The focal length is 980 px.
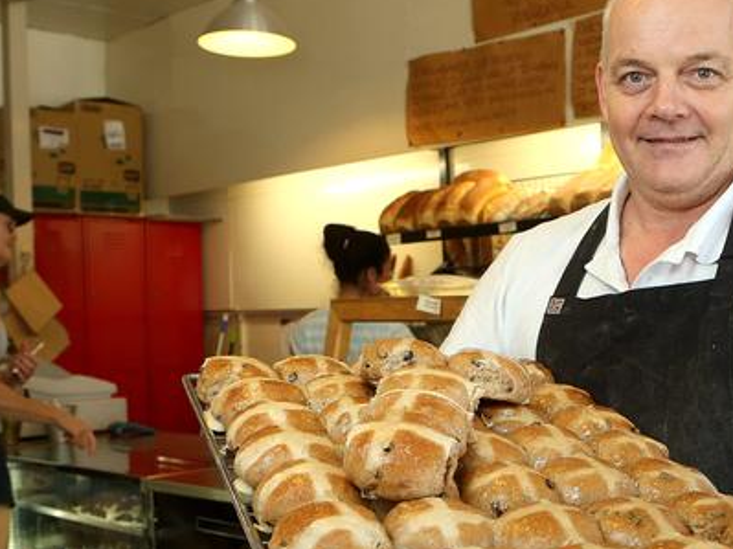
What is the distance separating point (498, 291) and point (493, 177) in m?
2.44

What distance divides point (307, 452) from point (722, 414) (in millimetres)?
534

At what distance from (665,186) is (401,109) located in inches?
140

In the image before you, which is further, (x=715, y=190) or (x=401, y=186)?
(x=401, y=186)

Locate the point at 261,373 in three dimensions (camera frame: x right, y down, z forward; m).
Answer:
(-0.15, 0.15, 1.45)

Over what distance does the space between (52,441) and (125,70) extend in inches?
119

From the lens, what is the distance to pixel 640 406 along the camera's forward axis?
1.31 meters

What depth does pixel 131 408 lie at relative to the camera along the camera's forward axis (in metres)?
6.10

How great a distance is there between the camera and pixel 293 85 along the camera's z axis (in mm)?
5472

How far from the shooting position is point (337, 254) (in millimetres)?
3894

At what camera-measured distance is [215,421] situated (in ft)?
4.54

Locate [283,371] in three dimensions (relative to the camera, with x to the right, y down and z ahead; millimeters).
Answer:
(-126, 150, 1510)

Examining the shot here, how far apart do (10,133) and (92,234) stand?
73 cm

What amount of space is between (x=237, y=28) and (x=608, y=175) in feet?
5.41

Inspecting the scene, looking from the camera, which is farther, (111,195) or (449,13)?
(111,195)

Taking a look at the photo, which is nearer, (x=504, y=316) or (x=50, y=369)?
(x=504, y=316)

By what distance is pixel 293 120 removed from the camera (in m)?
5.48

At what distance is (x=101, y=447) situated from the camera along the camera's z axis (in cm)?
427

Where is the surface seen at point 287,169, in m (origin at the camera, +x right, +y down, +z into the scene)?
(-0.44, -0.58, 5.50)

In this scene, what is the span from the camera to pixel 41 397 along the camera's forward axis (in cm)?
460

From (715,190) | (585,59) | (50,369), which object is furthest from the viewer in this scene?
(50,369)

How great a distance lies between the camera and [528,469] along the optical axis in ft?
3.51

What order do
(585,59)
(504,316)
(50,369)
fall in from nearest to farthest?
(504,316), (585,59), (50,369)
